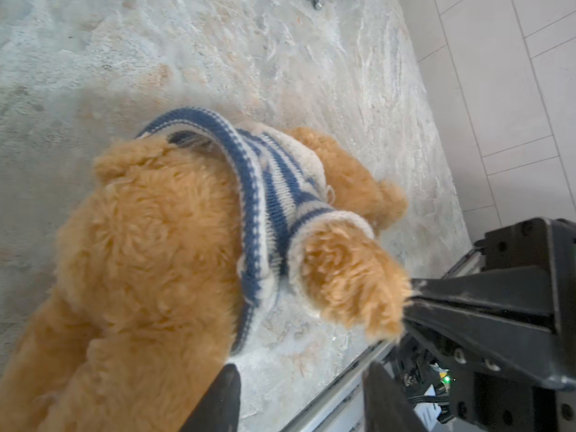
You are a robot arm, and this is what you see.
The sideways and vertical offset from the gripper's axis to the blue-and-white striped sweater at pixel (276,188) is 11 millimeters left and 23 millimeters up.
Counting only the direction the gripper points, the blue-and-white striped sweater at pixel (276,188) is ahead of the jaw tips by 79 millimeters.
